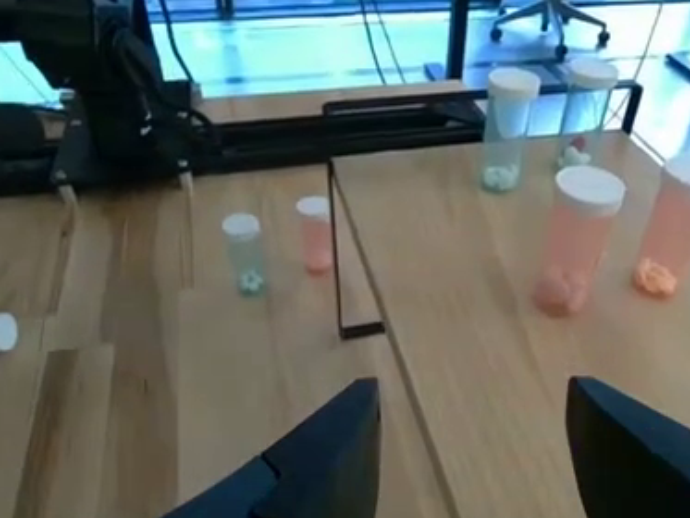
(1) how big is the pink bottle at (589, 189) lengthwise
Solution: Roughly 6.4 cm
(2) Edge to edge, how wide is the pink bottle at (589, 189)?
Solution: Roughly 2.4 cm
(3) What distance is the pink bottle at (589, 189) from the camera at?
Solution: Roughly 22.9 cm
